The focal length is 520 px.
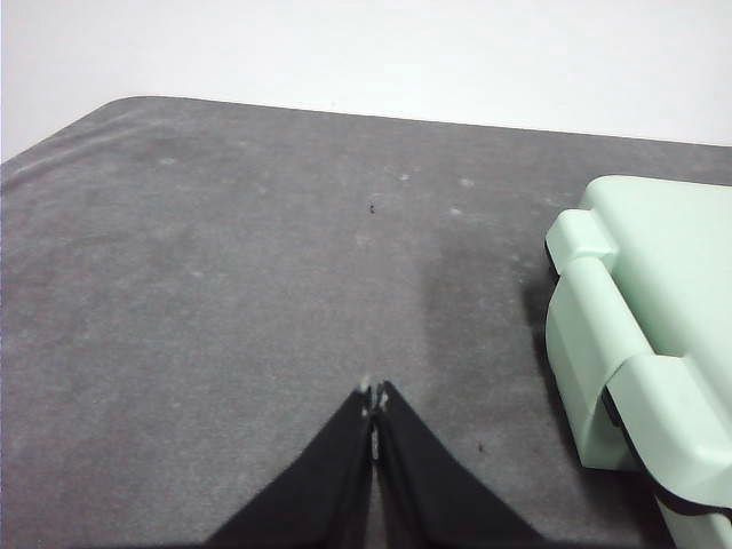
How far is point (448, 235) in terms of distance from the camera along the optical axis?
43.4 centimetres

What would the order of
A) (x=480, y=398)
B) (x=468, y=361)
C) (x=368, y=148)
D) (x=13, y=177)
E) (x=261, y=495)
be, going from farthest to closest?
(x=368, y=148), (x=13, y=177), (x=468, y=361), (x=480, y=398), (x=261, y=495)

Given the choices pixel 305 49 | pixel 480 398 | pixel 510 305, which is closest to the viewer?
pixel 480 398

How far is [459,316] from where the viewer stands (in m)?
0.342

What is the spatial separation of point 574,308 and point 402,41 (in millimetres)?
494

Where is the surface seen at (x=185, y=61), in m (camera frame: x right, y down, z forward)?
(-0.240, -0.272, 0.665)

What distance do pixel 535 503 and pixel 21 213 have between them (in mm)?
427

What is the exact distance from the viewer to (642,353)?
0.209m

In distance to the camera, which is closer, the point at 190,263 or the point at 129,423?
the point at 129,423

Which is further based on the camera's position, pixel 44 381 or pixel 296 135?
pixel 296 135

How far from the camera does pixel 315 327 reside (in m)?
0.323

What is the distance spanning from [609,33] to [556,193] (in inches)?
10.17

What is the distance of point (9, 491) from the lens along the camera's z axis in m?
0.220

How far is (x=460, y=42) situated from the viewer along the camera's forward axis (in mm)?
642

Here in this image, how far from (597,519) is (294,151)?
0.457m

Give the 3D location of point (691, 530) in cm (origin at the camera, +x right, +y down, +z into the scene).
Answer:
(11.3, 9.1, 18.6)

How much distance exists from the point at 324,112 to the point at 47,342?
48.7 cm

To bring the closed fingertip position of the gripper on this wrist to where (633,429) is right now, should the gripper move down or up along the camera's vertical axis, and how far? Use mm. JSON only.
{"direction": "down", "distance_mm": 27}

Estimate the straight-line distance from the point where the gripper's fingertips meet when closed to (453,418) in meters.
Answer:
0.159

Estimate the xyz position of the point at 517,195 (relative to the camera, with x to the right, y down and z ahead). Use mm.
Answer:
(141, -79, 512)

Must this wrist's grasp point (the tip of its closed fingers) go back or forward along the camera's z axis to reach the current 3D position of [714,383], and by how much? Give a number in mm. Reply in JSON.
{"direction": "forward", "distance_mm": 63}

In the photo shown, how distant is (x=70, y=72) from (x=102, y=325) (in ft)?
1.716

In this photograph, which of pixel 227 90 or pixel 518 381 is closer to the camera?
pixel 518 381

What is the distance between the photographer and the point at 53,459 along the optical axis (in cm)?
23.4

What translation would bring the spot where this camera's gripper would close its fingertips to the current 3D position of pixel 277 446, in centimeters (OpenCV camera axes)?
(-4.7, 5.2, 12.5)

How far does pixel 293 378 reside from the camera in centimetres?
28.6

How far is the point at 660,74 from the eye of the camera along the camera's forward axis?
652 mm
